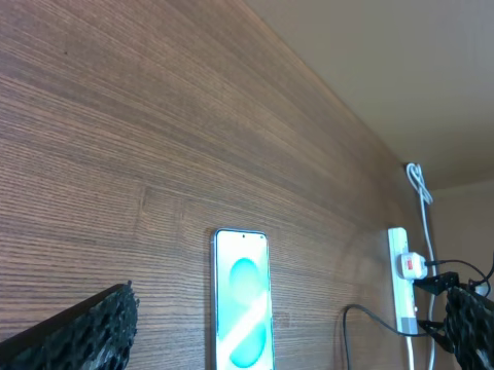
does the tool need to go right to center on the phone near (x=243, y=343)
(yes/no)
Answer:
No
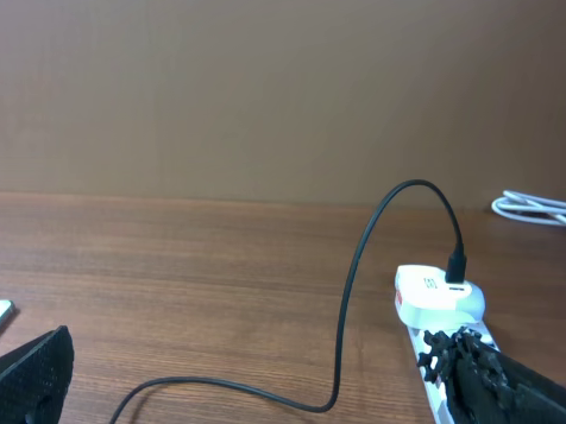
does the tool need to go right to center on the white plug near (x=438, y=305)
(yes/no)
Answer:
Yes
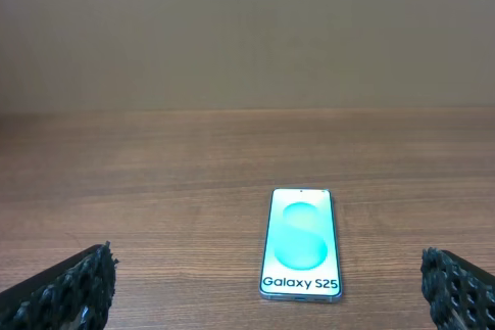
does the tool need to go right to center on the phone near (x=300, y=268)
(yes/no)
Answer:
Yes
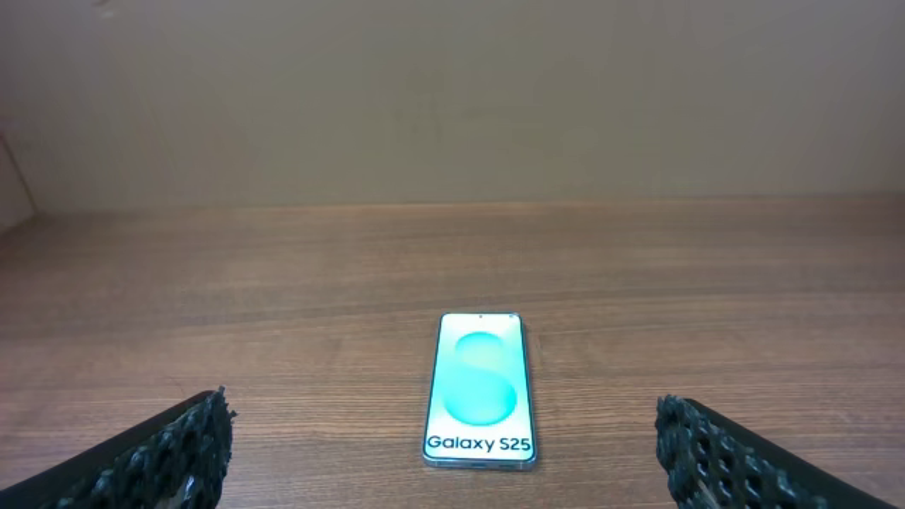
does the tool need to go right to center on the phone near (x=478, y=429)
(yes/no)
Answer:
Yes
